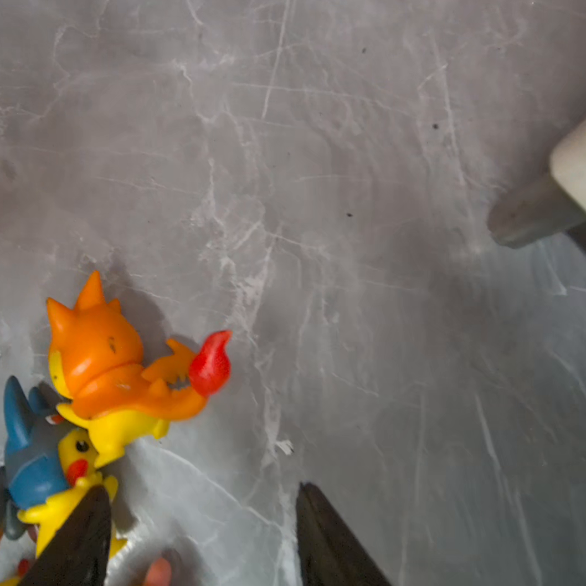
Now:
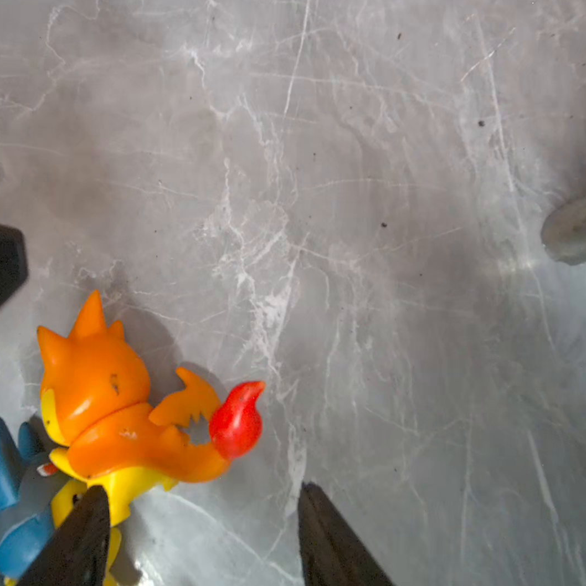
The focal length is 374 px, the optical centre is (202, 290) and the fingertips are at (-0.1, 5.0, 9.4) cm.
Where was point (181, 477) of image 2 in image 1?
[165, 414]
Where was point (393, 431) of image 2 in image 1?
[356, 393]
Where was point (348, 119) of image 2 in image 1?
[318, 123]
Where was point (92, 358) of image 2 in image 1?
[93, 324]
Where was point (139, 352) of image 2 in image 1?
[134, 326]
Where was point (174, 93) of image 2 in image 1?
[165, 102]
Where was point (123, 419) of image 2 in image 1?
[119, 374]
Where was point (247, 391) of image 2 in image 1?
[217, 338]
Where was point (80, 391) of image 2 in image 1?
[82, 351]
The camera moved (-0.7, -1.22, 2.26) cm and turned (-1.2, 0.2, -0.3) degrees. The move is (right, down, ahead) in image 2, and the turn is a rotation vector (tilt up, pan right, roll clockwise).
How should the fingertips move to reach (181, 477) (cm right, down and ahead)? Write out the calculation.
Match in image 1: (165, 414)
Lens distortion: small
Without the rotation = (165, 414) rotated by (1.2, -0.2, 0.3) degrees = (163, 405)
Parallax in y = 405 - 477 = -72 px
Pixels from centre = 405 - 290 = 115 px
Depth = (focal length * move down - pixels from centre * move ahead) / parallax = (374 * (-1.22) - 115 * 2.26) / (-72) = (-456.28 - 259.9) / (-72) = -716.18 / (-72) = 9.9 cm
Right of the camera ~ -0.6 cm
Down from the camera ~ 4.7 cm
Offset = (right, down, depth) - fingertips = (-0.6, 4.7, 9.9) - (-0.1, 5.0, 9.4) = (-0.5, -0.3, 0.5) cm
Between the fingers? maybe
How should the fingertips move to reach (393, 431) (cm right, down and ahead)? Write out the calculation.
Match in image 1: (356, 393)
Lens distortion: small
Without the rotation = (356, 393) rotated by (1.2, -0.2, 0.3) degrees = (353, 385)
Parallax in y = 385 - 431 = -46 px
Pixels from centre = 385 - 290 = 95 px
Depth = (focal length * move down - pixels from centre * move ahead) / parallax = (374 * (-1.22) - 95 * 2.26) / (-46) = (-456.28 - 214.7) / (-46) = -670.98 / (-46) = 14.6 cm
Right of the camera ~ 7.5 cm
Down from the camera ~ 5.2 cm
Offset = (right, down, depth) - fingertips = (7.5, 5.2, 14.6) - (-0.1, 5.0, 9.4) = (7.6, 0.2, 5.2) cm
Between the fingers? no
